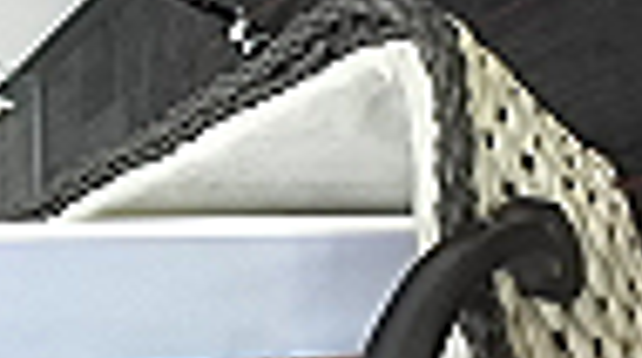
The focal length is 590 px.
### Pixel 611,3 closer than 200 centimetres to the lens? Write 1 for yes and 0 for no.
1

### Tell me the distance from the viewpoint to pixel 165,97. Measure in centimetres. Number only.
151.0

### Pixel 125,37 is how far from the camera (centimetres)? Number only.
166.8

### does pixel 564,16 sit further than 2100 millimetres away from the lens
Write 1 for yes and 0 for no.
0

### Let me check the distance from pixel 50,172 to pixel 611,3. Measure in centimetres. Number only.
161.8

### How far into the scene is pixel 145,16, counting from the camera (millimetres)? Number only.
1616

